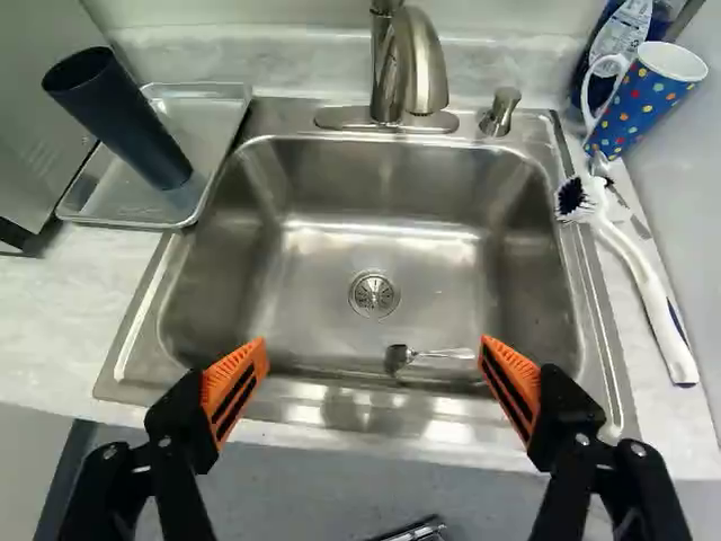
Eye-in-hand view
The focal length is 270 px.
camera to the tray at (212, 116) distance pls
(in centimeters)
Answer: Depth: 50.3 cm.
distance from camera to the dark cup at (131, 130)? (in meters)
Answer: 0.341 m from the camera.
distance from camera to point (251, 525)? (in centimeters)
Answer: Its depth is about 94.8 cm.
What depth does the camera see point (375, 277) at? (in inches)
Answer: About 23.8 in.
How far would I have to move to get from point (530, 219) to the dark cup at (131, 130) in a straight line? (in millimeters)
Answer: That's roughly 598 mm.
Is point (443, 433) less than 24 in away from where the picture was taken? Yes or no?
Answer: Yes.
